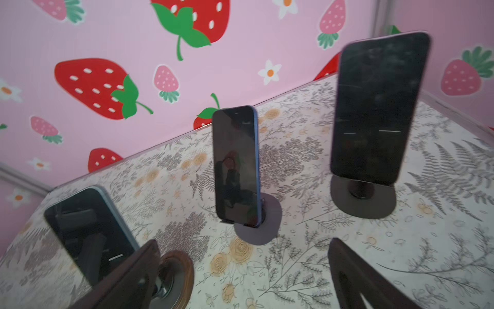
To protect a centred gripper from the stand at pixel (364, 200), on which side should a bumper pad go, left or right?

Right.

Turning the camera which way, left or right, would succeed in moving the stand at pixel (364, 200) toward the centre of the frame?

Right.

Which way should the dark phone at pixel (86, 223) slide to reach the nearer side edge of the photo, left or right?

Left.

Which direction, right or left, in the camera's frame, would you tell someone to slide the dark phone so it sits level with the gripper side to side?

Right.

